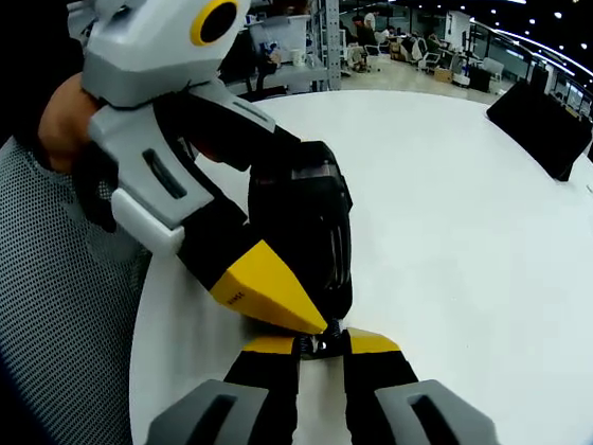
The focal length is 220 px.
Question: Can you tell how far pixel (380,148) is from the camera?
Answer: 9.6in.

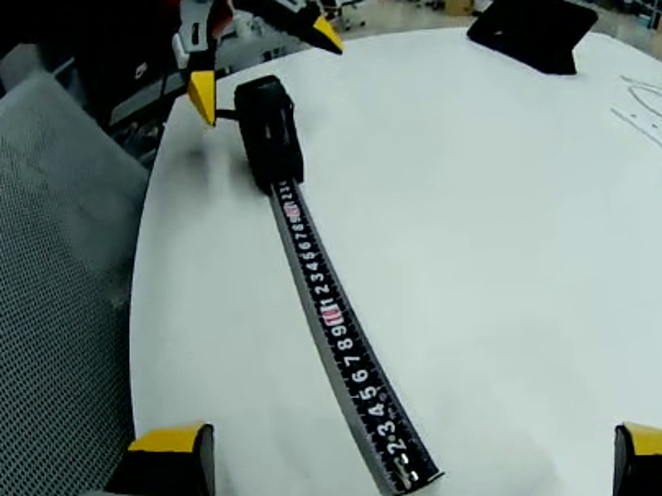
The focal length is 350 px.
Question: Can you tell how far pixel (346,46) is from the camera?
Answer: 23.3in.

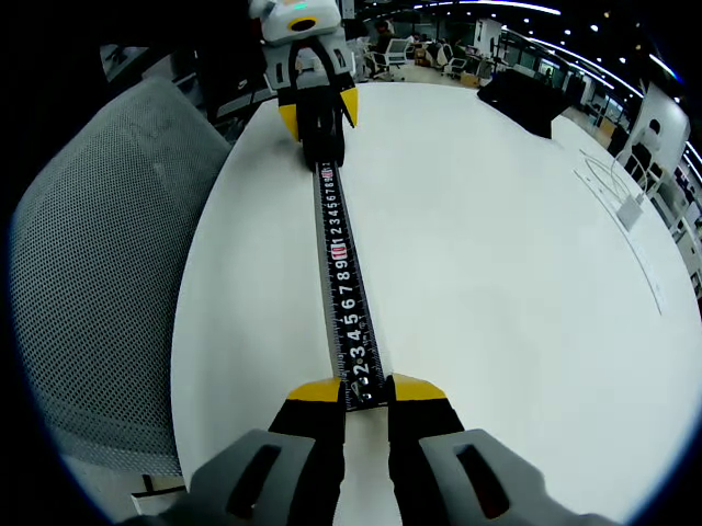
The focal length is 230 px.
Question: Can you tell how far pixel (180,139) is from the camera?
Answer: 8.3in.

